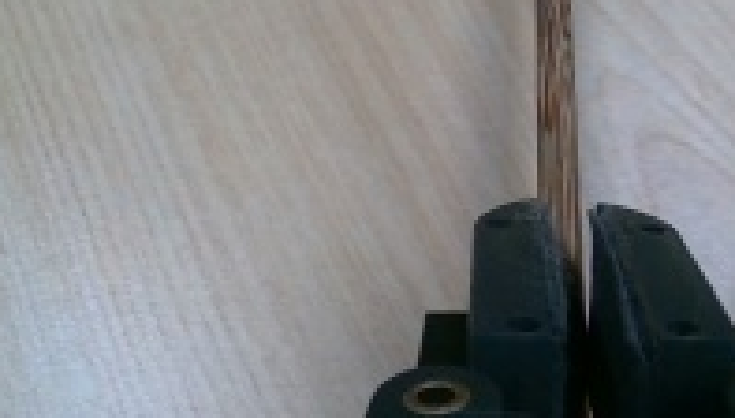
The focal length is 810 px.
Question: Let me know whether the spot at pixel (236, 348) is farther from the camera than 300 millimeters.
Answer: No.

Question: distance camera the spot at pixel (180, 266)
Answer in mm. Reply in plain English.
Answer: The spot at pixel (180, 266) sits about 138 millimeters away.

Question: So how far away from us is the spot at pixel (662, 300) in this picture? Answer in mm. Reply in plain English.
Answer: The depth is 78 millimeters.

Question: Estimate the distance from the camera to the spot at pixel (13, 162). Answer in mm. Reply in plain English.
Answer: It's roughly 151 millimeters from the lens.

